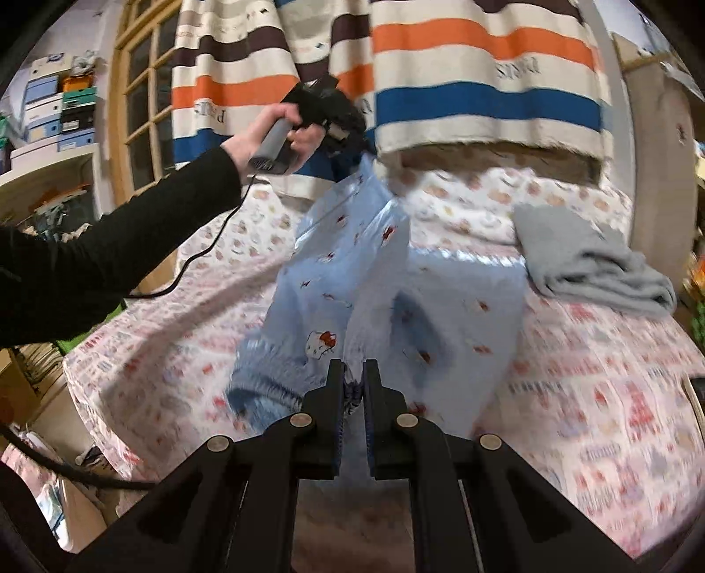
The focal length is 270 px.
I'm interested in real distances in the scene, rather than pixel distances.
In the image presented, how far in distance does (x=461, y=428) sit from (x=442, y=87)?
18.75 inches

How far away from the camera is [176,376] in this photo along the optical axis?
8.51 inches

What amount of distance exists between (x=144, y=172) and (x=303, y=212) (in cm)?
93.7

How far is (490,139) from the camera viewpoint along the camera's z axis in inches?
14.15

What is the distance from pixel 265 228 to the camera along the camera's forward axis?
603 millimetres

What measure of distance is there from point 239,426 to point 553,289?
1.207 feet

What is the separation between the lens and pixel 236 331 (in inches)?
10.95

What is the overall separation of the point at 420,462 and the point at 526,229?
44.5 cm

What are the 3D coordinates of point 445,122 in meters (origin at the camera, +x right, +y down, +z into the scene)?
(0.155, -0.294, 0.361)

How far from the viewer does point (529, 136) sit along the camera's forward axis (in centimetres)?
36.7

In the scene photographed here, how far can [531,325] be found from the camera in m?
0.24

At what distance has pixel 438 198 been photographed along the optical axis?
474 mm

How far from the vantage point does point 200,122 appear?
434mm

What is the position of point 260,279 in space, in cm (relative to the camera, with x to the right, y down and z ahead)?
(-14.7, -3.1, 41.2)

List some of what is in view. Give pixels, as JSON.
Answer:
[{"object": "striped curtain", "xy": [485, 79]}, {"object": "folded grey garment", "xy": [591, 265]}, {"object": "patterned bedspread", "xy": [595, 379]}]

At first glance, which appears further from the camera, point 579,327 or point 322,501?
point 579,327

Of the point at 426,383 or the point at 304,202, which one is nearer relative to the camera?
the point at 426,383
